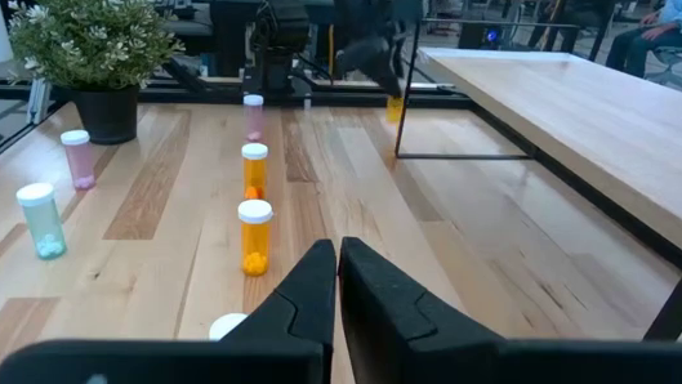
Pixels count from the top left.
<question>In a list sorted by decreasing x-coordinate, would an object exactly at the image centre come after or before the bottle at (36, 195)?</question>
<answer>before</answer>
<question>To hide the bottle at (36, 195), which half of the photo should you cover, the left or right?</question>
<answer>left</answer>
